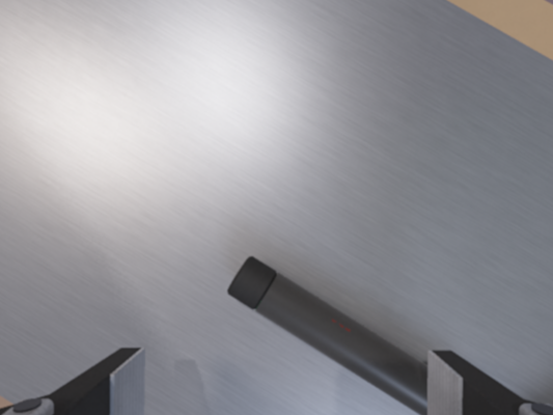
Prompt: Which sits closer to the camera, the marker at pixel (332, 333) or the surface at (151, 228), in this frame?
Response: The marker at pixel (332, 333)

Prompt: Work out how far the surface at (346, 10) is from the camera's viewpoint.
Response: 5.7 inches

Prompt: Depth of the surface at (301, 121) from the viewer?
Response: 5.6 inches

